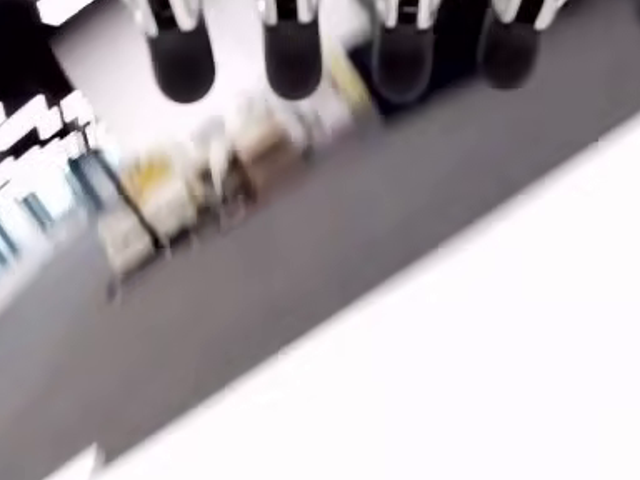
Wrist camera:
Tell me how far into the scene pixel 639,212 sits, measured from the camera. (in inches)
18.0 in
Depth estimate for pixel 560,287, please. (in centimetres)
43.2 cm
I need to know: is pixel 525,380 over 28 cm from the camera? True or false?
true
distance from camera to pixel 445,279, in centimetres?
55.5 cm
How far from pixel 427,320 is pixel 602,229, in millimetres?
145 mm
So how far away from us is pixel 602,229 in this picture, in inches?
18.5 in
